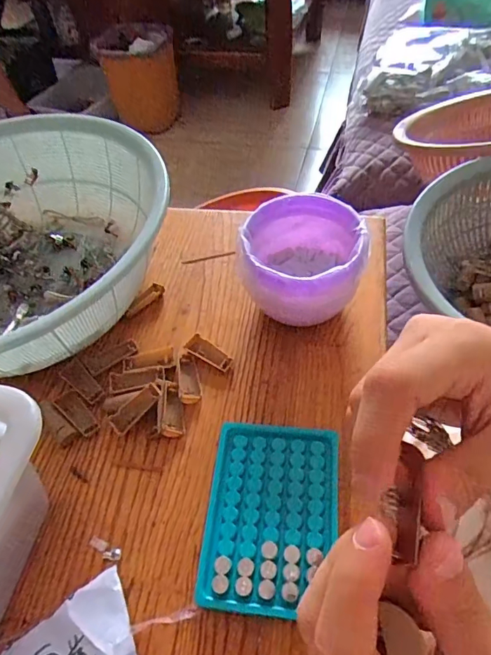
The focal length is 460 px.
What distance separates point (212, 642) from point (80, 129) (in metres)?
0.496

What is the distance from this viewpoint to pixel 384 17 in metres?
1.084

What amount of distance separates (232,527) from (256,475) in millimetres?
42

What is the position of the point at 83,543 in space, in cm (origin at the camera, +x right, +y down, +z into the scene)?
(-12.2, 16.3, 34.5)

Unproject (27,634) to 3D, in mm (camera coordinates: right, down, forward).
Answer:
(-148, 208, 310)

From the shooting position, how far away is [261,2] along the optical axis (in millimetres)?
1633

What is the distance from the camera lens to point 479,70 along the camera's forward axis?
78.2 cm

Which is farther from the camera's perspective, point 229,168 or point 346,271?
point 229,168

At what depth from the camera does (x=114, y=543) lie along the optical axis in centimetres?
34.4

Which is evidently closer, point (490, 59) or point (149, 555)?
point (149, 555)

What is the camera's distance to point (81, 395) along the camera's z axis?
0.411m

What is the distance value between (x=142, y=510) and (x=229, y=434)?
0.090m

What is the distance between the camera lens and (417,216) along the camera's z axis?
1.681 feet

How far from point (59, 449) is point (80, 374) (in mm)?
70

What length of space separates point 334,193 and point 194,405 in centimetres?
52.4

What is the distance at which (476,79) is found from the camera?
0.781 m

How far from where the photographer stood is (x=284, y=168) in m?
1.563

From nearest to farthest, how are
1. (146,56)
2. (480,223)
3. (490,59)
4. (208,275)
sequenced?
(208,275) < (480,223) < (490,59) < (146,56)

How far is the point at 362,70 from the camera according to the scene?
1067 millimetres

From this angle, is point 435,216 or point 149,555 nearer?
point 149,555

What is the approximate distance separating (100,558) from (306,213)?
341 mm

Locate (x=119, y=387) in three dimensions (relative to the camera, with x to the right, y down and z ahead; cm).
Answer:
(-11.5, 5.5, 41.6)

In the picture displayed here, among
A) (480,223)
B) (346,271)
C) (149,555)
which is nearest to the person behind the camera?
(149,555)
